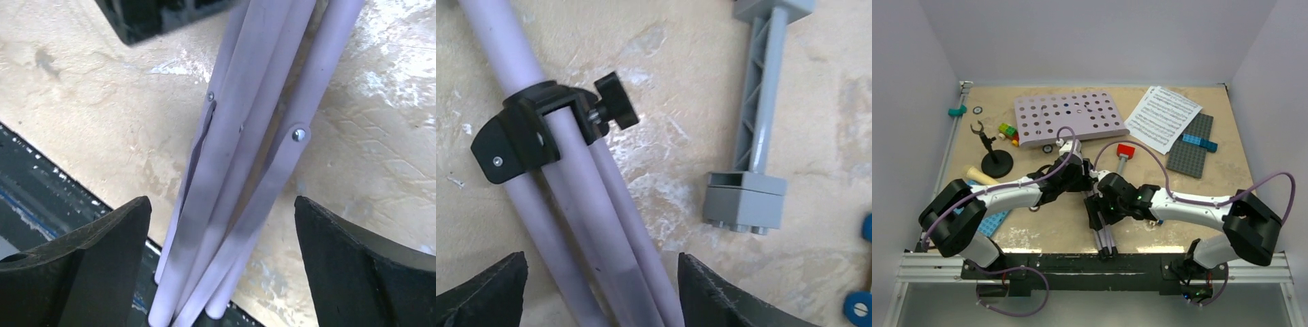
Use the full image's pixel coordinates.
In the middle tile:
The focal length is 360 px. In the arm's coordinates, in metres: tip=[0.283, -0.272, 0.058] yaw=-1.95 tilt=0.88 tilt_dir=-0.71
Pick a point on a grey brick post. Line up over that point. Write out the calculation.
Grey brick post: pixel (752, 156)
Spot straight below the gripper: (601, 259)
Error right in the image ≈ 0.097 m
Error up in the image ≈ 0.049 m
Image right, in the arm's axes = (cos(yaw), sin(yaw)) = (cos(-1.95), sin(-1.95)) = (-0.370, -0.929)
Image up, in the arm's axes = (-sin(yaw), cos(yaw)) = (0.929, -0.370)
Move = error right × image right + error up × image up = 0.097 × (-0.370, -0.929) + 0.049 × (0.929, -0.370) = (0.010, -0.108) m
Goal = tip + move = (0.283, -0.272) + (0.010, -0.108) = (0.293, -0.380) m
Length of the move = √(0.010² + (-0.108)²) = 0.108 m
Lined up before moving (within 0.02 m)? 0.108 ≥ 0.02, so no
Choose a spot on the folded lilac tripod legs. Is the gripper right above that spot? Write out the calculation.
Folded lilac tripod legs: pixel (592, 239)
Spot straight below the gripper: (601, 259)
Error right in the image ≈ -0.005 m
Error up in the image ≈ 0.009 m
Image right, in the arm's axes = (cos(yaw), sin(yaw)) = (cos(-1.95), sin(-1.95)) = (-0.370, -0.929)
Image up, in the arm's axes = (-sin(yaw), cos(yaw)) = (0.929, -0.370)
Move = error right × image right + error up × image up = -0.005 × (-0.370, -0.929) + 0.009 × (0.929, -0.370) = (0.010, 0.001) m
Goal = tip + move = (0.283, -0.272) + (0.010, 0.001) = (0.293, -0.271) m
Length of the move = √(0.010² + 0.001²) = 0.010 m
Lined up (within 0.02 m)? 0.010 < 0.02, so yes
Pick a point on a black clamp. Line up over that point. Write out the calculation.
Black clamp: pixel (525, 137)
Spot straight below the gripper: (601, 259)
Error right in the image ≈ -0.030 m
Error up in the image ≈ 0.049 m
Image right, in the arm's axes = (cos(yaw), sin(yaw)) = (cos(-1.95), sin(-1.95)) = (-0.370, -0.929)
Image up, in the arm's axes = (-sin(yaw), cos(yaw)) = (0.929, -0.370)
Move = error right × image right + error up × image up = -0.030 × (-0.370, -0.929) + 0.049 × (0.929, -0.370) = (0.057, 0.010) m
Goal = tip + move = (0.283, -0.272) + (0.057, 0.010) = (0.340, -0.262) m
Length of the move = √(0.057² + 0.010²) = 0.058 m
Lined up before moving (within 0.02 m)? 0.058 ≥ 0.02, so no
